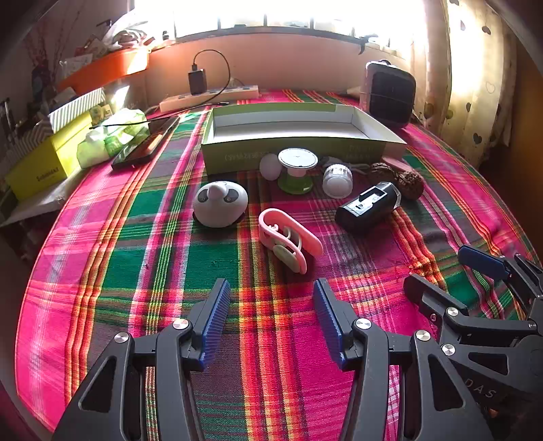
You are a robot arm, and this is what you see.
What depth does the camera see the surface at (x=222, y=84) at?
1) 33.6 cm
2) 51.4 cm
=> 2
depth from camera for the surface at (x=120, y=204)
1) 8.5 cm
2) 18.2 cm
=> 2
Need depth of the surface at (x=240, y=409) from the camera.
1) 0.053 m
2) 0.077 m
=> 2
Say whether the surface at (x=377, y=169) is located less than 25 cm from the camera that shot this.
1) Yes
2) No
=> 1
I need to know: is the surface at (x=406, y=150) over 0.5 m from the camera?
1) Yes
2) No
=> 2
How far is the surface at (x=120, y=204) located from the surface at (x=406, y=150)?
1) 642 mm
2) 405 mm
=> 2
